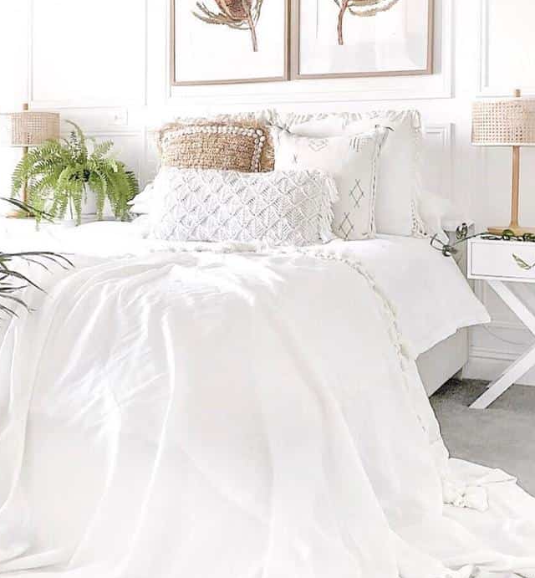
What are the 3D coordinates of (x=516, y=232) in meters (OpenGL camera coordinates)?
(0.94, 0.21, -3.59)

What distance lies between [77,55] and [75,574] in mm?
3442

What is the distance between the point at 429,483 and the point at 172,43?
2.89 m

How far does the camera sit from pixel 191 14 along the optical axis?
4455 mm

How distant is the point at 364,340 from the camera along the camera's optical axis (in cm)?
242

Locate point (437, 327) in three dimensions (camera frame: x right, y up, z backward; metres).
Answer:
(0.57, -0.13, -3.17)

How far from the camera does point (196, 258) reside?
267 cm

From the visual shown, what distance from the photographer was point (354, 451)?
2.04 meters

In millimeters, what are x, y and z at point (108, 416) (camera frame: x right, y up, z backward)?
(-346, -278, -2028)

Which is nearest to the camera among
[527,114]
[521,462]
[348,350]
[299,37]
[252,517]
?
[252,517]

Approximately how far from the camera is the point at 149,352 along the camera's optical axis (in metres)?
2.06

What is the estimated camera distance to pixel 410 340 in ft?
9.19

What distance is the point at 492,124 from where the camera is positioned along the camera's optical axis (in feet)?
11.8

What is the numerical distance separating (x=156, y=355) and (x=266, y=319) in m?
0.27

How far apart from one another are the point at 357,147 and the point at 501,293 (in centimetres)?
76

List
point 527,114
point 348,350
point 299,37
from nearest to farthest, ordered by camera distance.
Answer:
point 348,350, point 527,114, point 299,37

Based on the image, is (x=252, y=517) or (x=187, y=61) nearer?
(x=252, y=517)

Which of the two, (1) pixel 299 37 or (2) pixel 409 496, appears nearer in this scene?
(2) pixel 409 496

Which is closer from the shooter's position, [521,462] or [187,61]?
[521,462]

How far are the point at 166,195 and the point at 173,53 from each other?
1346mm

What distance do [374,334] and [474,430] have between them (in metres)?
0.94

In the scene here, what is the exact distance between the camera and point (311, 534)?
1875 mm

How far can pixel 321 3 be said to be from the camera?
417cm
